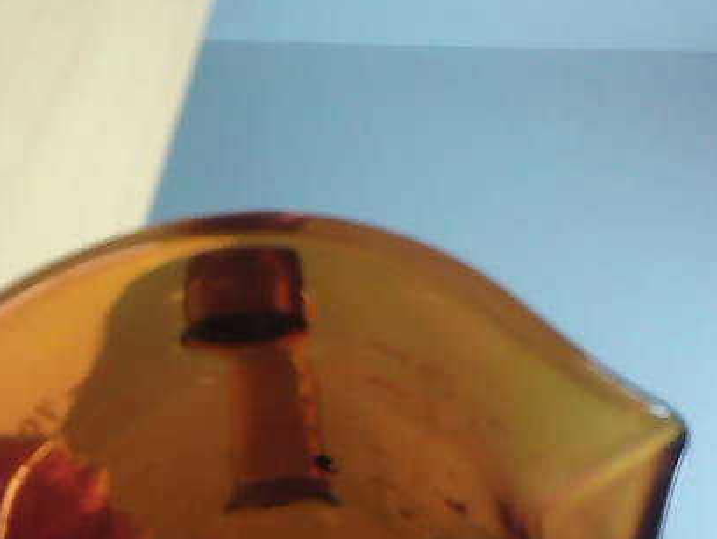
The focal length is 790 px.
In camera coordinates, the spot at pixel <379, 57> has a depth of 2.32 meters.
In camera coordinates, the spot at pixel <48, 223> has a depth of 0.58 meters.
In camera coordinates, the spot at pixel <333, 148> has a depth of 2.16 meters.
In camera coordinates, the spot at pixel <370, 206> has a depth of 2.03 meters.
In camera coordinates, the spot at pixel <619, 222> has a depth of 1.90 meters.
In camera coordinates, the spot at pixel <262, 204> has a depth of 2.09 meters.
